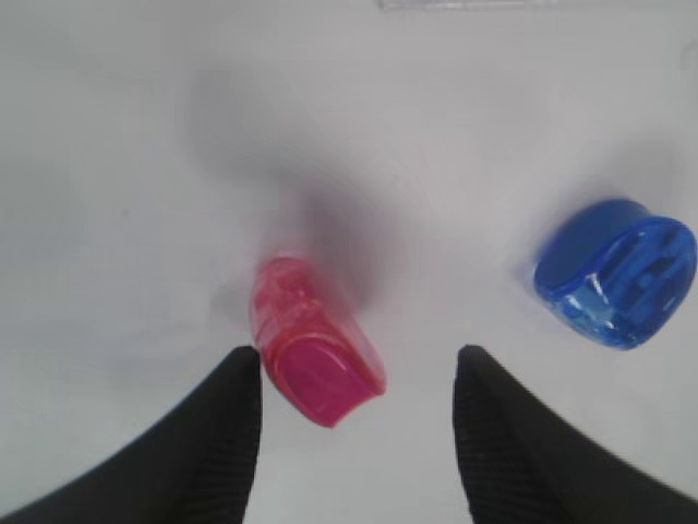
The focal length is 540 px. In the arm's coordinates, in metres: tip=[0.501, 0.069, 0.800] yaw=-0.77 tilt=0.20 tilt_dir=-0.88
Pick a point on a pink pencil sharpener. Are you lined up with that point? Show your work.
Pink pencil sharpener: pixel (311, 358)
Spot straight below the gripper: (360, 385)
Gap right in the picture ≈ -0.010 m
Gap up in the picture ≈ 0.009 m
Picture right, in the arm's axes = (cos(yaw), sin(yaw)) = (cos(-0.77), sin(-0.77)) = (0.718, -0.696)
Picture up, in the arm's axes = (-sin(yaw), cos(yaw)) = (0.696, 0.718)
Move = gap right × picture right + gap up × picture up = -0.010 × (0.718, -0.696) + 0.009 × (0.696, 0.718) = (-0.001, 0.013) m
Target = tip + move = (0.501, 0.069) + (-0.001, 0.013) = (0.500, 0.082) m
Distance to move = √((-0.001)² + 0.013²) = 0.013 m
Lined up (within 0.02 m)? 0.013 < 0.02, so yes
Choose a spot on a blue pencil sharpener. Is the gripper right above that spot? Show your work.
Blue pencil sharpener: pixel (617, 274)
Spot straight below the gripper: (360, 385)
Gap right in the picture ≈ 0.075 m
Gap up in the picture ≈ 0.012 m
Picture right, in the arm's axes = (cos(yaw), sin(yaw)) = (cos(-0.77), sin(-0.77)) = (0.718, -0.696)
Picture up, in the arm's axes = (-sin(yaw), cos(yaw)) = (0.696, 0.718)
Move = gap right × picture right + gap up × picture up = 0.075 × (0.718, -0.696) + 0.012 × (0.696, 0.718) = (0.062, -0.044) m
Target = tip + move = (0.501, 0.069) + (0.062, -0.044) = (0.563, 0.025) m
Distance to move = √(0.062² + (-0.044)²) = 0.076 m
Lined up (within 0.02 m)? 0.076 ≥ 0.02, so no
